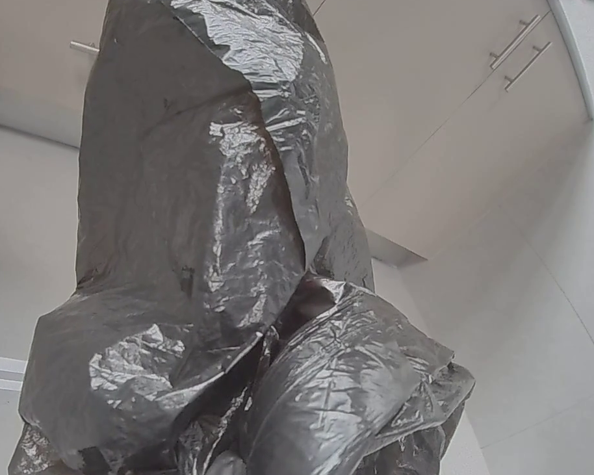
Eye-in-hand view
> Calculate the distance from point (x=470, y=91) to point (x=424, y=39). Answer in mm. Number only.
177
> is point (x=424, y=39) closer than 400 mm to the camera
no
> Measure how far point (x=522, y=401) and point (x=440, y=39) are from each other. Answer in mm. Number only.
863
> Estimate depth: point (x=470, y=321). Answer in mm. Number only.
940
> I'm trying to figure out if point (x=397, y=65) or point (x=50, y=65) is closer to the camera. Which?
point (x=50, y=65)
